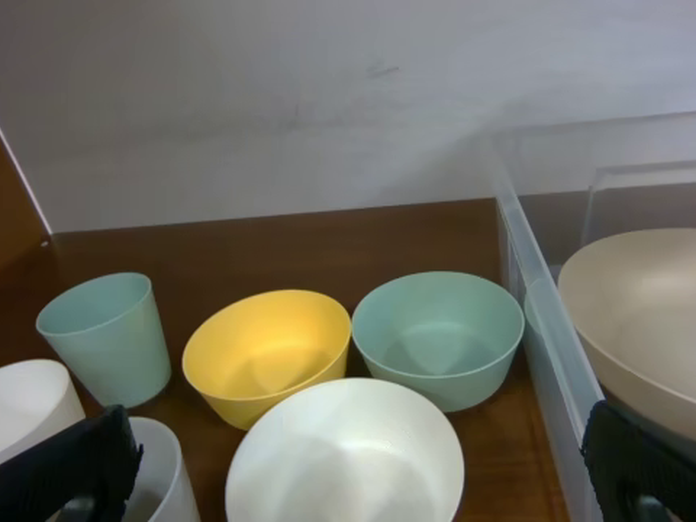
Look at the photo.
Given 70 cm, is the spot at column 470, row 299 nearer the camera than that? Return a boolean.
True

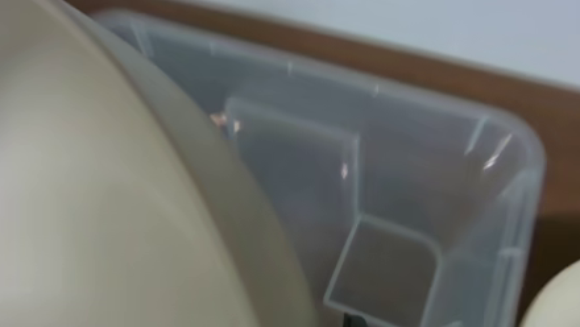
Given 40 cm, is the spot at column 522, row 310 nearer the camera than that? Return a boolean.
True

